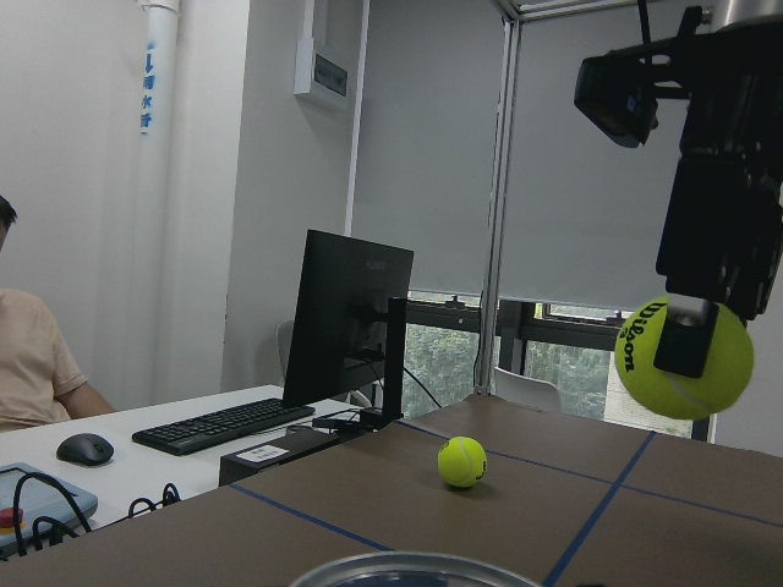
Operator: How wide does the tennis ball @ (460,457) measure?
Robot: About 0.066 m, judging by the image.
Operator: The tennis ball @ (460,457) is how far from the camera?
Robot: It's 0.775 m away.
